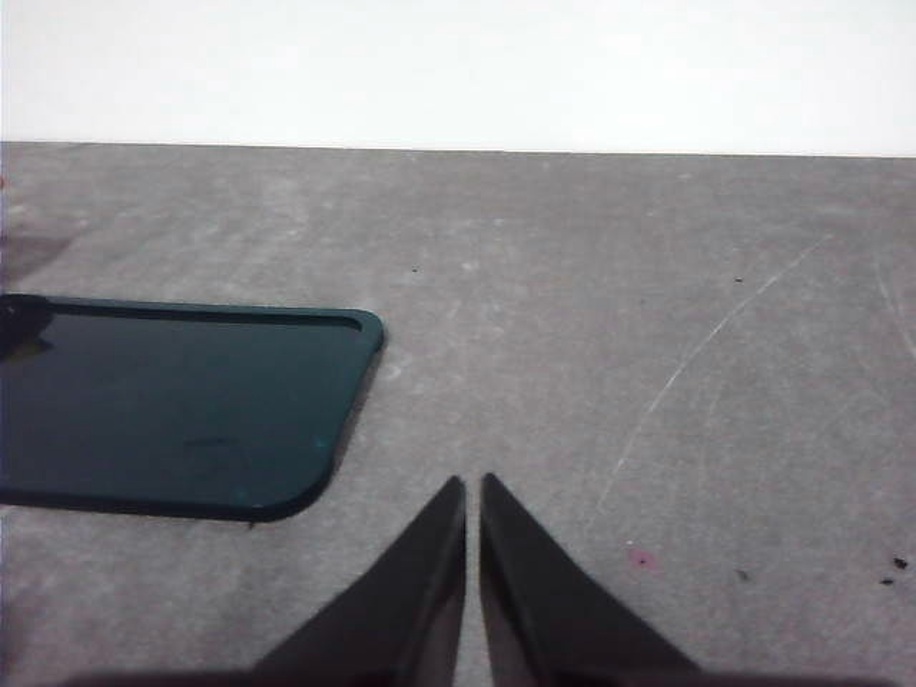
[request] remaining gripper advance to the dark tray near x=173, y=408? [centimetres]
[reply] 18.8
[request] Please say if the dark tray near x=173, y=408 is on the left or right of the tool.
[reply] left
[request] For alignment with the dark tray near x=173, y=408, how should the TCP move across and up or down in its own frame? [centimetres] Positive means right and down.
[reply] (-14.9, 7.7)
